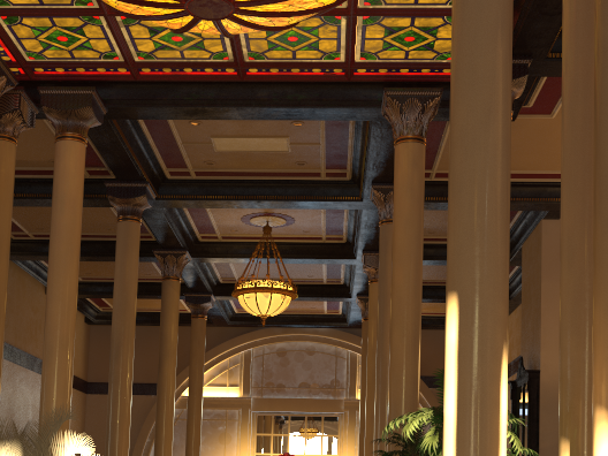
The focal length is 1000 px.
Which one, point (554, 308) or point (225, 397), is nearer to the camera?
point (554, 308)

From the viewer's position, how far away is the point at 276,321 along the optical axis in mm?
26997

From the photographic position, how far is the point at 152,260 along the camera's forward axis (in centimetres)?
2005

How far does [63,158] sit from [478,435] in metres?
7.71

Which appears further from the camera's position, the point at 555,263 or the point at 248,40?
the point at 555,263

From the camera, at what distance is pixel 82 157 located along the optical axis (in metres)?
11.9

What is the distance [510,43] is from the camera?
6.01 metres

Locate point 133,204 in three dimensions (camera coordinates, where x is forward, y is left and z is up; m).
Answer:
(15.20, 2.56, 0.33)

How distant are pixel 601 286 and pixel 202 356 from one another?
17855 mm

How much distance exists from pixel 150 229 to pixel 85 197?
192 cm

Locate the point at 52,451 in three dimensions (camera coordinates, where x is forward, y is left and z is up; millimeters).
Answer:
(10903, 2780, -2483)

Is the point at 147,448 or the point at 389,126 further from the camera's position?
the point at 147,448

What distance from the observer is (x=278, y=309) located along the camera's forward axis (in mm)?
17546

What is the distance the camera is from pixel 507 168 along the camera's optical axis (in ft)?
19.0

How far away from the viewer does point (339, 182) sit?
1589cm

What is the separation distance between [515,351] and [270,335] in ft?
22.7

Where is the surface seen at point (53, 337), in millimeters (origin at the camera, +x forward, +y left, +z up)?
(11242, 2818, -1239)

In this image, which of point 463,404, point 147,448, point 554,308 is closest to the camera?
point 463,404

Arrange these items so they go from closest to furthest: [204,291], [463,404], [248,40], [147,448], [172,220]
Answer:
[463,404]
[248,40]
[172,220]
[204,291]
[147,448]

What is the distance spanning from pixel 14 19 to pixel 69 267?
269 cm

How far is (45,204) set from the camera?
53.8 feet

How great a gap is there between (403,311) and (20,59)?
5.23 meters

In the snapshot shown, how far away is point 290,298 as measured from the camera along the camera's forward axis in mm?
17751
